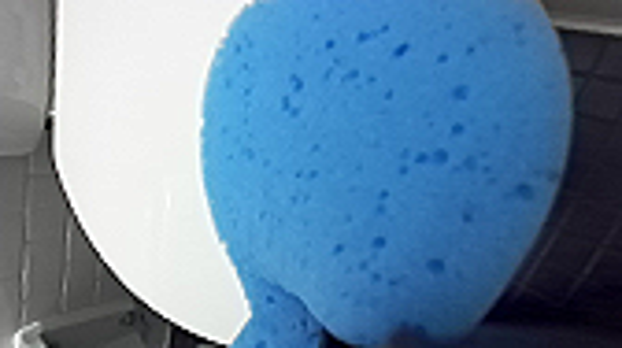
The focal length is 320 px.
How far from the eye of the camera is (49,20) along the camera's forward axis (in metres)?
0.422

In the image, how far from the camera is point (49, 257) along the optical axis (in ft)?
2.462

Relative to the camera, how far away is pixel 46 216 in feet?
2.323

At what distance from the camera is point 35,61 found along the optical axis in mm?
427

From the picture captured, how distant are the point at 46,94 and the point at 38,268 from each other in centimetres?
50.0

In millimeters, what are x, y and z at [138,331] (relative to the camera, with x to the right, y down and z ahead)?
(-520, 492, 1027)

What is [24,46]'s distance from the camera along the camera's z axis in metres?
0.412

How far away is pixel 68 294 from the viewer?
825 mm

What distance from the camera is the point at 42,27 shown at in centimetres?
41.9

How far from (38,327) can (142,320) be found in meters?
0.306

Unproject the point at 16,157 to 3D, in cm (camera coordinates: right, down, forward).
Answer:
(-55.4, -3.8, 62.3)

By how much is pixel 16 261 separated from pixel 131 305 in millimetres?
356

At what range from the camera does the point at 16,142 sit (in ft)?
1.568

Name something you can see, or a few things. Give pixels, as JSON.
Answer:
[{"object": "dark floor", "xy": [594, 186]}]
